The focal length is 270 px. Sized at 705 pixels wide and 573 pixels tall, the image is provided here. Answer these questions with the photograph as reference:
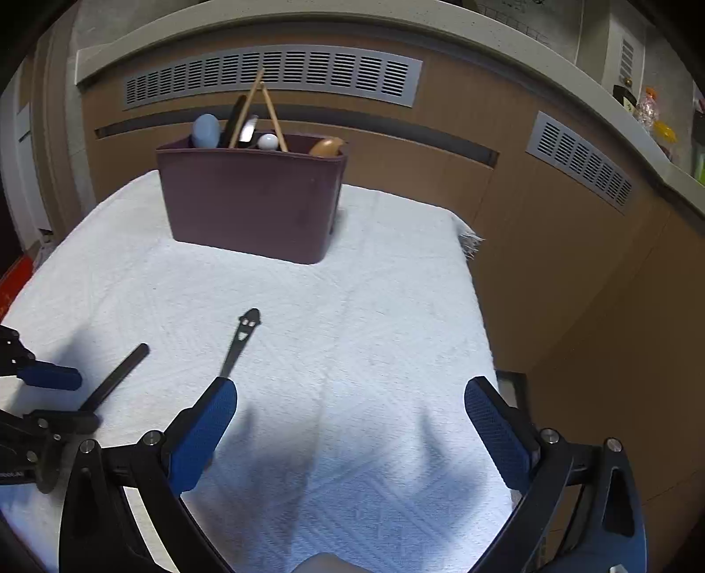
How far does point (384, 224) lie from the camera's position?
33.2 cm

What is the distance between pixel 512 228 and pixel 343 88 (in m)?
0.366

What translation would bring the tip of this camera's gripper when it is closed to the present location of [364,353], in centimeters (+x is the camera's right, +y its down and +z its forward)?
(0.9, 0.2, 6.4)

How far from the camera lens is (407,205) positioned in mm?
393

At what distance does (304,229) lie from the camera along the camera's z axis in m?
0.226

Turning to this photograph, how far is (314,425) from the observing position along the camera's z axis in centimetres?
14.9

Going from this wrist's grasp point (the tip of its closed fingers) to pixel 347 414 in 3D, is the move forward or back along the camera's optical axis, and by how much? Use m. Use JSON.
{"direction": "forward", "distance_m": 0.029}

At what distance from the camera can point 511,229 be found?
0.418 meters

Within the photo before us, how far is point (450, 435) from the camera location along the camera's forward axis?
0.507ft

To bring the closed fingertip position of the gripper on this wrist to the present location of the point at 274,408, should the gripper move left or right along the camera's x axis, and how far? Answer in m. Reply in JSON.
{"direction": "left", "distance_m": 0.048}

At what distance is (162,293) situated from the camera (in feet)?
0.647

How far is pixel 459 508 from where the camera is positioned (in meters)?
0.118

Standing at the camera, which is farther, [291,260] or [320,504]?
[291,260]

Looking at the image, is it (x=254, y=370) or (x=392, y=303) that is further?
(x=392, y=303)

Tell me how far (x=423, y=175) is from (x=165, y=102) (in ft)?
1.649

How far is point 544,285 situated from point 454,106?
1.346 ft

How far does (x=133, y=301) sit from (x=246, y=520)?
7.80 inches

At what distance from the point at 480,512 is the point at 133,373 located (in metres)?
0.251

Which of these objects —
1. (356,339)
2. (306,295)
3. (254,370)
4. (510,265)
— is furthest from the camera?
(510,265)

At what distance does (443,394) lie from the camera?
0.177m

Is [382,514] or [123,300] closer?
[382,514]

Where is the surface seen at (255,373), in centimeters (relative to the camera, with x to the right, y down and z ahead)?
(-6.3, 4.9, 16.7)

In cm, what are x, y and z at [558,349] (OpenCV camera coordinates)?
(58.3, 14.2, 59.0)

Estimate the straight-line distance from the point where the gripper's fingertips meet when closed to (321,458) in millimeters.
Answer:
57

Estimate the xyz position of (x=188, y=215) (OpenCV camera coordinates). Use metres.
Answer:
(-0.162, -0.083, 0.226)

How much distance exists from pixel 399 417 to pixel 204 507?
133 millimetres

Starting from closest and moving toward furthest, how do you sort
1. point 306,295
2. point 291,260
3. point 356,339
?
point 356,339 < point 306,295 < point 291,260
